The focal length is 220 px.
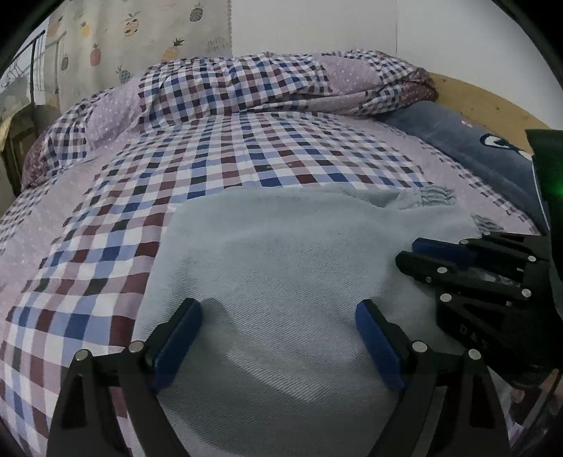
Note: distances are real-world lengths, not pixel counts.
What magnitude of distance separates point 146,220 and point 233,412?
0.221m

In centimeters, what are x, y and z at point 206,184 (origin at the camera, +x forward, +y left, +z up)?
(28.0, 9.7, 8.3)

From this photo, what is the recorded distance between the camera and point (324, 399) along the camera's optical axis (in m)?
0.084

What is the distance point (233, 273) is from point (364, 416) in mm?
111

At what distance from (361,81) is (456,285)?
2.738 feet

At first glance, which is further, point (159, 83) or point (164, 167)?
point (159, 83)

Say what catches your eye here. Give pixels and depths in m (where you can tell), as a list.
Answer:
- dark blue pillow [468, 144]
- wooden headboard [492, 102]
- rumpled checked quilt [264, 84]: 0.549 m
- checked bedsheet [246, 168]: 0.308 m
- pale grey-blue garment [281, 266]: 0.131 m

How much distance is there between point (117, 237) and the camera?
0.642 feet

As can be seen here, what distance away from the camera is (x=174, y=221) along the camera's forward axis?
159 millimetres

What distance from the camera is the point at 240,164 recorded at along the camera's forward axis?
32.0 cm

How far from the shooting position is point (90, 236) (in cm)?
19.3

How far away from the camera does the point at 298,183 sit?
0.899 feet

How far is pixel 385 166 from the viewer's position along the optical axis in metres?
0.363

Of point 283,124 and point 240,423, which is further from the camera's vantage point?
point 283,124

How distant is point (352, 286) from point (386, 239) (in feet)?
0.189

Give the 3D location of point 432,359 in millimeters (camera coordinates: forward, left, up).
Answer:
(58, -59, -44)

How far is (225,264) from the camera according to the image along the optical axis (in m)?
0.130
